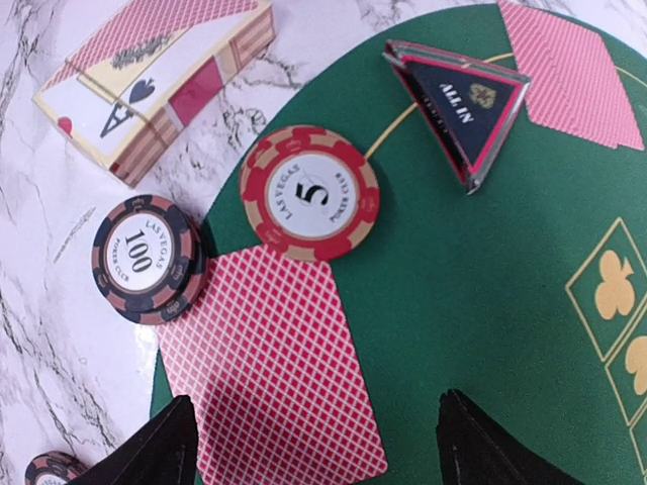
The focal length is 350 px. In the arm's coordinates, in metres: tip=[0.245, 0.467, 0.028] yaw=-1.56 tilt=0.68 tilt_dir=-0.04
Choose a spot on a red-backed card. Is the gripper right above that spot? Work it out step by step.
Red-backed card: at (261, 354)
Going straight down, the gripper lands at: (317, 407)
Offset right in the image ~ -0.018 m
Offset up in the image ~ 0.018 m
Image right, in the arm's axes = (cos(yaw), sin(yaw)) = (cos(-1.56), sin(-1.56)) = (0.011, -1.000)
Image up, in the arm's axes = (-sin(yaw), cos(yaw)) = (1.000, 0.011)
Move = offset right * image right + offset up * image up = -0.018 * (0.011, -1.000) + 0.018 * (1.000, 0.011) = (0.018, 0.018) m
Target = tip + move = (0.245, 0.467) + (0.018, 0.018) = (0.263, 0.485) m
Length of the move = sqrt(0.018**2 + 0.018**2) = 0.025 m
Lined up (within 0.02 m)? 0.025 >= 0.02, so no
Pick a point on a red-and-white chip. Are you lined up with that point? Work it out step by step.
Red-and-white chip: at (308, 186)
Going straight down, the gripper lands at: (317, 407)
Offset right in the image ~ -0.002 m
Offset up in the image ~ 0.068 m
Image right, in the arm's axes = (cos(yaw), sin(yaw)) = (cos(-1.56), sin(-1.56)) = (0.011, -1.000)
Image up, in the arm's axes = (-sin(yaw), cos(yaw)) = (1.000, 0.011)
Move = offset right * image right + offset up * image up = -0.002 * (0.011, -1.000) + 0.068 * (1.000, 0.011) = (0.068, 0.003) m
Target = tip + move = (0.245, 0.467) + (0.068, 0.003) = (0.313, 0.470) m
Length of the move = sqrt(0.068**2 + 0.003**2) = 0.068 m
Lined up (within 0.02 m)? 0.068 >= 0.02, so no
